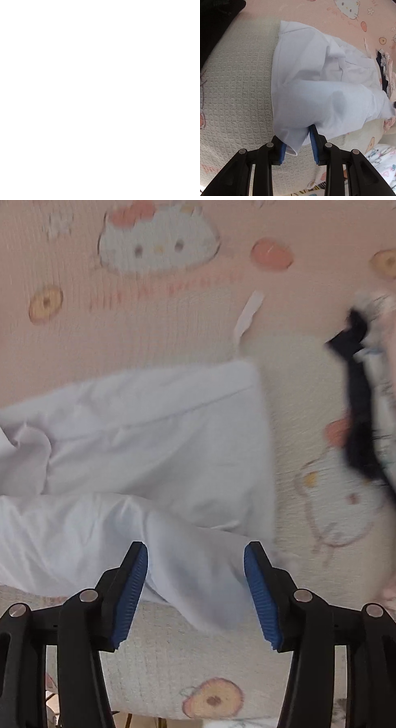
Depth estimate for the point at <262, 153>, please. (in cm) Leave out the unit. 6.2
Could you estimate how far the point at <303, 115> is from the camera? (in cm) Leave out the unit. 10.9
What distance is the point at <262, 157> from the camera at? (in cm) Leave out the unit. 5.8
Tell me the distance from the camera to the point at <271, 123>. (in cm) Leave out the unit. 13.9
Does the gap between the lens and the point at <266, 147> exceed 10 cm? no
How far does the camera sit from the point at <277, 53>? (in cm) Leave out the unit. 14.0
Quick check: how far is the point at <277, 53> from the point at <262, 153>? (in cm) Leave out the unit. 14.2
